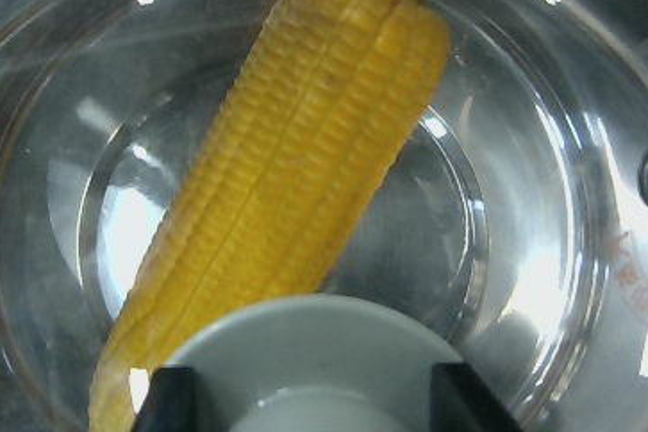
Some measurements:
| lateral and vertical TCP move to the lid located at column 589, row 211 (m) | 0.09 right, 0.02 up |
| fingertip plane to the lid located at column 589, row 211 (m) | 0.09 |
